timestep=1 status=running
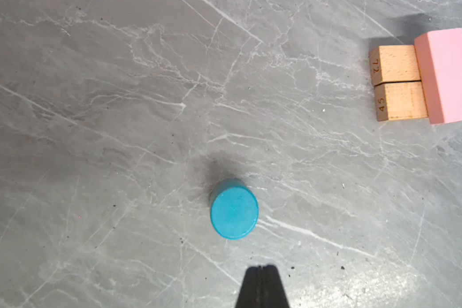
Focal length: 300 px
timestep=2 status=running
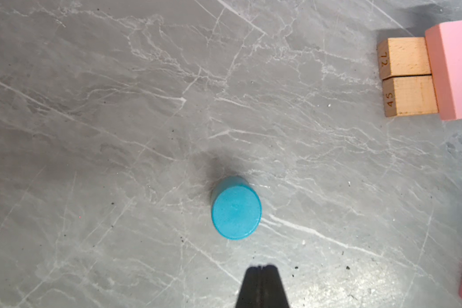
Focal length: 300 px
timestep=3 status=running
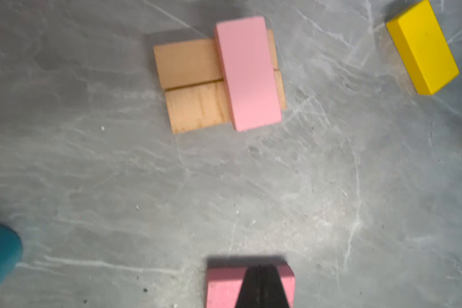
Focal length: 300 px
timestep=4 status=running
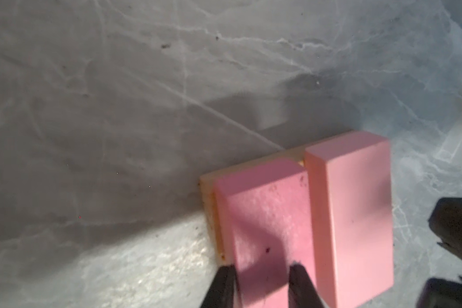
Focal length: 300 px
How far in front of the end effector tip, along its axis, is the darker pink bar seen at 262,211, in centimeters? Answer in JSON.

{"estimate_cm": 1.1}

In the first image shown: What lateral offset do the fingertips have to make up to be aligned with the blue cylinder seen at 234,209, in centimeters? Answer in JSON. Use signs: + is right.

{"right_cm": -1.4}

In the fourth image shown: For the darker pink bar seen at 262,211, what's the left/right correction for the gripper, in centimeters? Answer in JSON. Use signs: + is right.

{"right_cm": 0.1}

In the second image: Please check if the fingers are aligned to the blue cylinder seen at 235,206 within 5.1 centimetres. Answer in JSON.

{"estimate": true}

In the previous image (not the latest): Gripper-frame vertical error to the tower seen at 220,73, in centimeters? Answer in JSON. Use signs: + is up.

{"up_cm": 2.5}

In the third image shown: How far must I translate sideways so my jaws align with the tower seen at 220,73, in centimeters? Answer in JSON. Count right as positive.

{"right_cm": -2.4}

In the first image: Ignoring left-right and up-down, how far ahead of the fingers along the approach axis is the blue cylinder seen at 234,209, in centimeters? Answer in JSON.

{"estimate_cm": 7.0}

